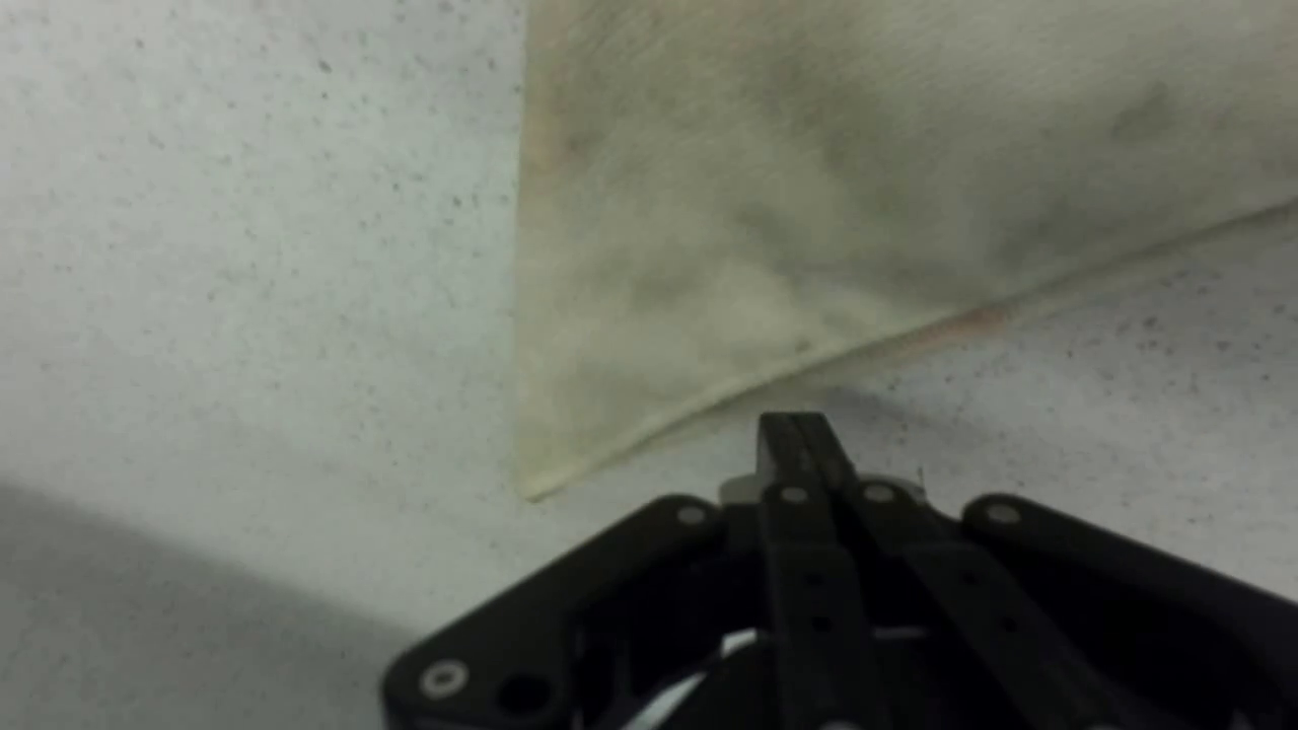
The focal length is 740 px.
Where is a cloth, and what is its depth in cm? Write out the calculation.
Location: (845, 178)
Edges: (518, 248), (1244, 248)
Apparent size = 1244 - 518 = 726 px
Physical size ≈ 15.8 cm
Distance from the camera = focal length * physical size / apparent size = 740 * 15.8 / 726 = 16.1 cm
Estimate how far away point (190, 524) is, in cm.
32.8
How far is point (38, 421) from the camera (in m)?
0.293
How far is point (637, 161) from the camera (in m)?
0.165
